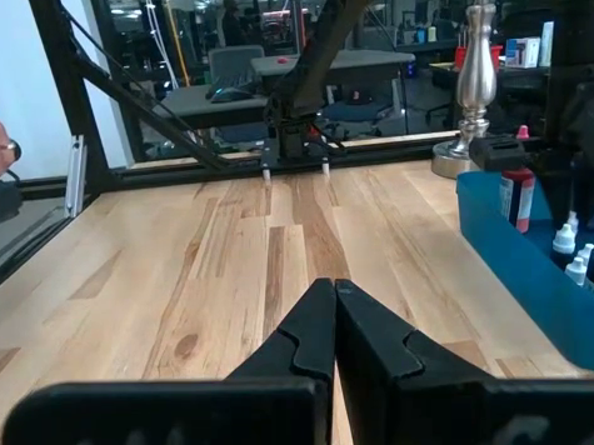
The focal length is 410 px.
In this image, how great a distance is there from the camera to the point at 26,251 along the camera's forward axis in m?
0.556

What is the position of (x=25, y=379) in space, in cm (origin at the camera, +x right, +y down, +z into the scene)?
(-22.4, 12.9, 33.0)

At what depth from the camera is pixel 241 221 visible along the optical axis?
1.887 ft

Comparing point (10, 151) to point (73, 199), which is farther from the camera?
point (73, 199)

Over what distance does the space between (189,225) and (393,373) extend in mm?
547

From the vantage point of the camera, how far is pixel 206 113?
116.6cm

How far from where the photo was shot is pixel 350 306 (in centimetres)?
8.6

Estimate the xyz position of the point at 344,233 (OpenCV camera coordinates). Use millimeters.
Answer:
(60, 13, 510)

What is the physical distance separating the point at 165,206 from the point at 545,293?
541 mm

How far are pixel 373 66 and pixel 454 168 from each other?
2.341ft

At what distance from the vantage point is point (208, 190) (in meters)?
0.707

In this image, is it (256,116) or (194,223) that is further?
(256,116)

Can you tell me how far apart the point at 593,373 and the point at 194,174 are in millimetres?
649

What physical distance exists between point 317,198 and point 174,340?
336 millimetres

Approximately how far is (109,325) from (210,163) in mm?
413

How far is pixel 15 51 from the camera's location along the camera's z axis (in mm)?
2233

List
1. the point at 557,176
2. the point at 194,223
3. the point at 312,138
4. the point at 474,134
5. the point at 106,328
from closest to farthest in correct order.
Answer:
the point at 557,176 → the point at 106,328 → the point at 194,223 → the point at 474,134 → the point at 312,138

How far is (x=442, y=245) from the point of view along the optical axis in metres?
0.458

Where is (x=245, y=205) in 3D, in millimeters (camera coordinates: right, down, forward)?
(-79, -26, 628)

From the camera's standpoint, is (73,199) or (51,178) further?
(51,178)

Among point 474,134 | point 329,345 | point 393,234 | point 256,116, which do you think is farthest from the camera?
point 256,116

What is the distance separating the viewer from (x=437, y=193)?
601mm

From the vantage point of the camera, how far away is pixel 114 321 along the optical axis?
38.8cm
